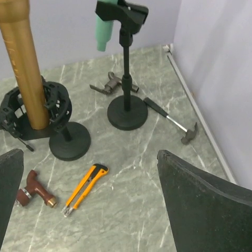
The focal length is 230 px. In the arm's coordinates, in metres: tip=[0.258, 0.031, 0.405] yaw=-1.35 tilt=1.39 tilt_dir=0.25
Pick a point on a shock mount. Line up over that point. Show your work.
Shock mount: at (55, 100)
Spot straight below the gripper: (119, 224)
Gap right in the picture ≈ -0.069 m
Gap up in the picture ≈ 0.130 m
Picture right, in the arm's axes = (cos(yaw), sin(yaw)) = (cos(-1.35), sin(-1.35)) = (0.219, -0.976)
Picture up, in the arm's axes = (-sin(yaw), cos(yaw)) = (0.976, 0.219)
Move = gap right · picture right + gap up · picture up = -0.069 · (0.219, -0.976) + 0.130 · (0.976, 0.219) = (0.112, 0.096) m
New position = tip + move = (0.258, 0.031) + (0.112, 0.096) = (0.370, 0.127) m
Length of the move = √(0.112² + 0.096²) = 0.148 m
Already lined up (within 0.02 m)? 0.148 ≥ 0.02, so no
